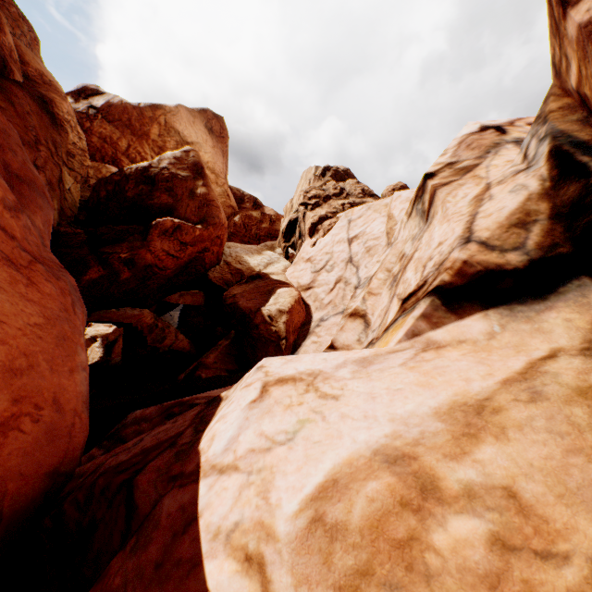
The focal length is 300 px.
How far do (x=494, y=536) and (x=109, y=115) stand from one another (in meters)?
42.5

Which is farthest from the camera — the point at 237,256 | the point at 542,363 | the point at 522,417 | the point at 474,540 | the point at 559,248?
the point at 237,256

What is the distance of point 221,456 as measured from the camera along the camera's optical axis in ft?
13.9

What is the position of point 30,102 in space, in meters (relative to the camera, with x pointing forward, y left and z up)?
(19.06, 17.13, 12.48)

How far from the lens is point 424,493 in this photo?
298cm

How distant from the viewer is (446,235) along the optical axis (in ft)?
19.4

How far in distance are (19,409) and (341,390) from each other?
20.6 ft

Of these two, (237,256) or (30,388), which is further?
(237,256)

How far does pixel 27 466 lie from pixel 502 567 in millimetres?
7668

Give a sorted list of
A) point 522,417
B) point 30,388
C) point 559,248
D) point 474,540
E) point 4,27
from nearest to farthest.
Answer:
point 474,540 → point 522,417 → point 559,248 → point 30,388 → point 4,27

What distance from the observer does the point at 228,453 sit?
13.8 ft

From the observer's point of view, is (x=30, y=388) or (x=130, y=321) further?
(x=130, y=321)

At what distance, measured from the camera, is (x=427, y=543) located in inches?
107

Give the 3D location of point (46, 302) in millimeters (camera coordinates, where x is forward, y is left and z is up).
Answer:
(7137, 6010, -145)

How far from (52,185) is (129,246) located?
7.18 m

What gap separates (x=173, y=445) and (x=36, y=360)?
3.64 metres

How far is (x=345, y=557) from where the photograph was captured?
2.75 meters

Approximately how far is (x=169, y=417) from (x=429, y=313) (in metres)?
8.03

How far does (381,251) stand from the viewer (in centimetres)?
1880

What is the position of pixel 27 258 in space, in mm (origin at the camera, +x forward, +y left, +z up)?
(7066, 6415, 894)

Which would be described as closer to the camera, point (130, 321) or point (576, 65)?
point (576, 65)

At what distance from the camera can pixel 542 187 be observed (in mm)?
5086

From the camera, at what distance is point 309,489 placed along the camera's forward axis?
3.30m
